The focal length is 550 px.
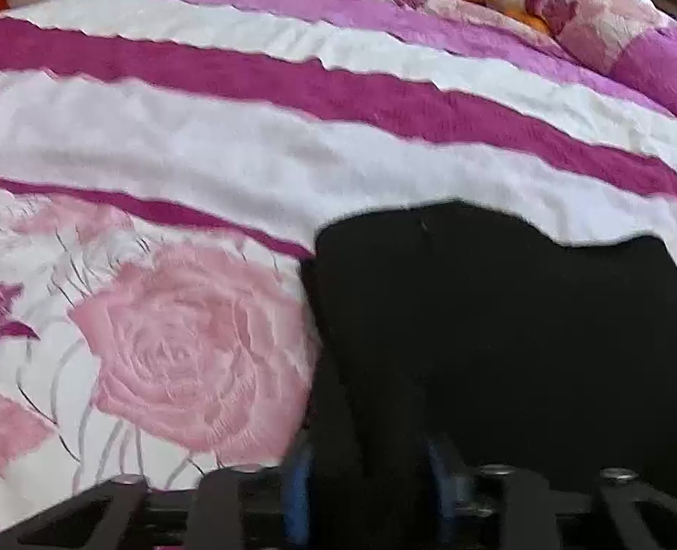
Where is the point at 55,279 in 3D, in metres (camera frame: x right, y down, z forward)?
(-0.132, 0.000, 0.230)

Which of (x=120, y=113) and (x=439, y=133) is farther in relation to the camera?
(x=439, y=133)

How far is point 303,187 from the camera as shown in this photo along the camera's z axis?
1.112ft

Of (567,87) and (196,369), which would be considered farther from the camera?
(567,87)

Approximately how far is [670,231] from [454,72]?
35.9cm

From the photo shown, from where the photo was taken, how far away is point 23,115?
14.33 inches

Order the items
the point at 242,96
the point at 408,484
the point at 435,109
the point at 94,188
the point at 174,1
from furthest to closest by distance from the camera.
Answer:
the point at 174,1, the point at 435,109, the point at 242,96, the point at 94,188, the point at 408,484

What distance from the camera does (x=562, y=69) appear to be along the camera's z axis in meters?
0.88

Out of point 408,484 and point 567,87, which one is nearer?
point 408,484

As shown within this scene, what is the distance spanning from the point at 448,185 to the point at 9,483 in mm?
321

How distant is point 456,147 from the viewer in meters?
0.44

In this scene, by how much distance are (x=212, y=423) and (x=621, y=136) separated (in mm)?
643

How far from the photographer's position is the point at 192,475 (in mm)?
172

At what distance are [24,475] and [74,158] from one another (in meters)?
0.22

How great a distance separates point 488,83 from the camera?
2.134 feet

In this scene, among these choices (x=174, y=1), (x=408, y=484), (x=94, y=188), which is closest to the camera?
(x=408, y=484)

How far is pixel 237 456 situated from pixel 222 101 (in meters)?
0.33

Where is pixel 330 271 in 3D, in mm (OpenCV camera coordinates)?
(-4, -2, 256)

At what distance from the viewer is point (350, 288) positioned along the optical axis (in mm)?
244

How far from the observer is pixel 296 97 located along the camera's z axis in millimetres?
485

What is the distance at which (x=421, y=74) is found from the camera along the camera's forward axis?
0.62 metres

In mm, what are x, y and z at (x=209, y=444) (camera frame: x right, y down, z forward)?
(-47, 59, 184)
